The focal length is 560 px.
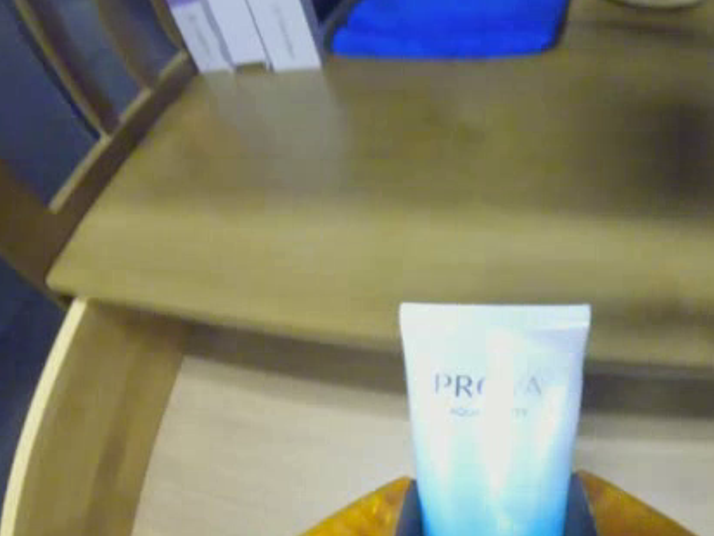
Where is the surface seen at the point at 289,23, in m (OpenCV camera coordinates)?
(-0.050, -0.169, 0.311)

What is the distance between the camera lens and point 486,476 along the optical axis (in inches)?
4.77

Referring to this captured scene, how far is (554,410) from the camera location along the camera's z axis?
119mm

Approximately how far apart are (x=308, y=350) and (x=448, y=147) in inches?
7.22

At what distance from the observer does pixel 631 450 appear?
0.274 m

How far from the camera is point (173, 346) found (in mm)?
362

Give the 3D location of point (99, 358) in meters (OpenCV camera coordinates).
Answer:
(-0.149, 0.057, 0.287)

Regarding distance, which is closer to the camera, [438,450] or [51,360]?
[438,450]

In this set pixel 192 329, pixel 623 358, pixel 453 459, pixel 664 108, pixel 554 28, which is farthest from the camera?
pixel 192 329

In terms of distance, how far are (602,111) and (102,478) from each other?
1.191 feet

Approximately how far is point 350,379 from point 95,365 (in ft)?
0.512

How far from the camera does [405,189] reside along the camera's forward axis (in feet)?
0.791

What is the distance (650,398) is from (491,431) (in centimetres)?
22.5

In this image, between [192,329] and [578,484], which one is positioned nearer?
[578,484]

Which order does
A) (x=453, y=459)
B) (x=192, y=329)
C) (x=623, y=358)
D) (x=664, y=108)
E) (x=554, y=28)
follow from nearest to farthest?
(x=453, y=459) < (x=623, y=358) < (x=664, y=108) < (x=554, y=28) < (x=192, y=329)

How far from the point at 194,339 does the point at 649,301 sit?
30.3 centimetres

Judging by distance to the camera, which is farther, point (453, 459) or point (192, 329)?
point (192, 329)

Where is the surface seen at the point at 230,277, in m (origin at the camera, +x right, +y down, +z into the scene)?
(-0.055, 0.005, 0.236)

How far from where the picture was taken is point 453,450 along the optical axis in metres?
0.124

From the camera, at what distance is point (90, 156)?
307mm

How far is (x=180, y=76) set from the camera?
14.13 inches

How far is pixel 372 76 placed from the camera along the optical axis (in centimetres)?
30.9

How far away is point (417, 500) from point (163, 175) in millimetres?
243
